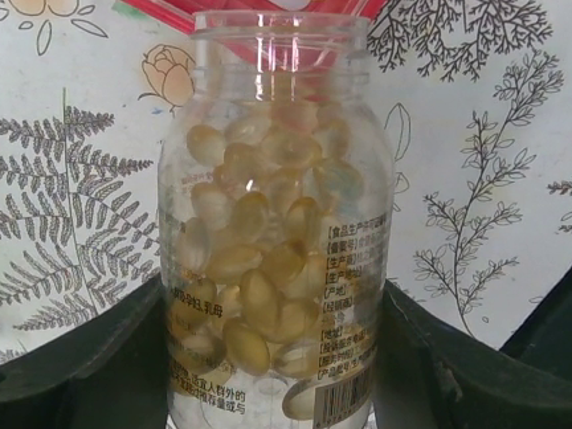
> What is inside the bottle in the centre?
Yellowish oval softgel capsules
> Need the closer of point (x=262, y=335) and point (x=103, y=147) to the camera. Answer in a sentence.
Point (x=262, y=335) is nearer.
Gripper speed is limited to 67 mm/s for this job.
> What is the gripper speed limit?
The gripper speed limit is 67 mm/s.
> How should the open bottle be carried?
Upright, so nothing spills
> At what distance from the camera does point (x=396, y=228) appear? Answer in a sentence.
Its depth is about 7.3 inches.
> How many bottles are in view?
There is one bottle in view.
